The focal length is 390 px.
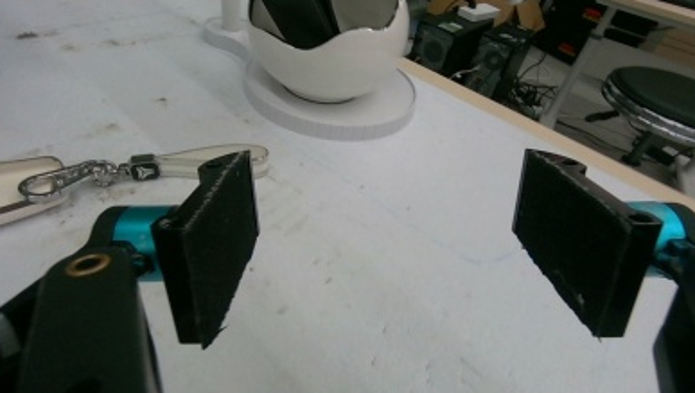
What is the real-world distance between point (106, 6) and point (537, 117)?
69.33 inches

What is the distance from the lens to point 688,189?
56.91 inches

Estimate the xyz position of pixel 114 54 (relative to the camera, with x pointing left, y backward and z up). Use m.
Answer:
(0.222, -0.374, 0.135)

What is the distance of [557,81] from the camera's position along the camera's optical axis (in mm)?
2144

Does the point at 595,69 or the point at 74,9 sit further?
the point at 595,69

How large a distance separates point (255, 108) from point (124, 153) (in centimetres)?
11.1

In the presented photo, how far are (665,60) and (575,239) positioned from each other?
6.060ft

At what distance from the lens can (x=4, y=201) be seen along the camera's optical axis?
0.713 ft

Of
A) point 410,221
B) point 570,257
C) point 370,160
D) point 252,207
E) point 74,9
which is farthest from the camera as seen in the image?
point 74,9

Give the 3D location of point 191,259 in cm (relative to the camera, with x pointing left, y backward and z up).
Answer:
(3.0, -7.6, -1.2)

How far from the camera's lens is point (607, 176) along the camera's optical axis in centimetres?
35.2

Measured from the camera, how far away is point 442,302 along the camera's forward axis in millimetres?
224

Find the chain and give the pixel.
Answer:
(72, 174)

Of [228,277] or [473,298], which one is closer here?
[228,277]

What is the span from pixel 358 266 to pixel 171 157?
0.476ft

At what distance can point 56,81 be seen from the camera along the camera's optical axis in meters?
0.326

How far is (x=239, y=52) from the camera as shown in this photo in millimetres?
407

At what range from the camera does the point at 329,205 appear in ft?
0.882
